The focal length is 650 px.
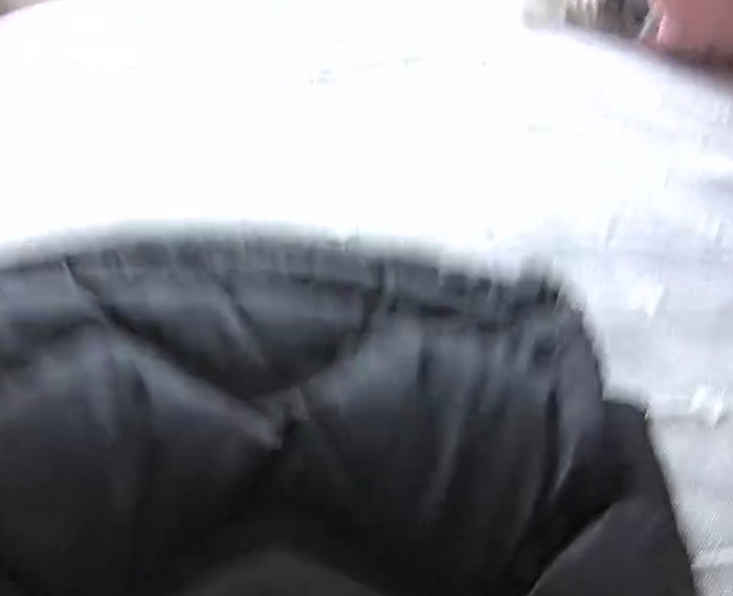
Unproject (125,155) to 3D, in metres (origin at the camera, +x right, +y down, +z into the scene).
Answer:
(-0.162, -0.107, 0.425)

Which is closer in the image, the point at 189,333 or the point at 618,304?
the point at 189,333

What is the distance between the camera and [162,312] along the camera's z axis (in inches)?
6.37

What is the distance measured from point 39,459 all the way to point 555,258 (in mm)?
246

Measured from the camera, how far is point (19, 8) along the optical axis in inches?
80.46

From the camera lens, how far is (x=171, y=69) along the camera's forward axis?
602mm

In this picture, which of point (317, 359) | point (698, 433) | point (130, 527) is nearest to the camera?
point (130, 527)

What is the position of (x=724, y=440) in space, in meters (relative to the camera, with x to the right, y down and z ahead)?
(0.134, 0.043, 0.211)

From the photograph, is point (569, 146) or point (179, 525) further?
point (569, 146)

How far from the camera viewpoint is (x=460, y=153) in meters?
0.403

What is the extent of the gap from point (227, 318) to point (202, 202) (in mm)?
212

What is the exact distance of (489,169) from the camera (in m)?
0.384

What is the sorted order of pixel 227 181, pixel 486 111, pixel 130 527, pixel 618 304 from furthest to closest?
1. pixel 486 111
2. pixel 227 181
3. pixel 618 304
4. pixel 130 527

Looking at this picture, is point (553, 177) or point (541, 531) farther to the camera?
point (553, 177)

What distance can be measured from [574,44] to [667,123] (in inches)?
9.31

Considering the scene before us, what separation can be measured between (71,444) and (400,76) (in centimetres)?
47.7

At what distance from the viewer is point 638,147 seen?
429 mm

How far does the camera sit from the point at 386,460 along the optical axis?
13.3cm

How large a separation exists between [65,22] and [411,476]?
1.120 meters

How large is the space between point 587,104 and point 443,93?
118 mm

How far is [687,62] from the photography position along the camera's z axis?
662 mm

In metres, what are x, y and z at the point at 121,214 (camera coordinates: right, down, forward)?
(-0.137, -0.054, 0.354)

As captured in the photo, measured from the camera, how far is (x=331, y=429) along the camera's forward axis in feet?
0.445
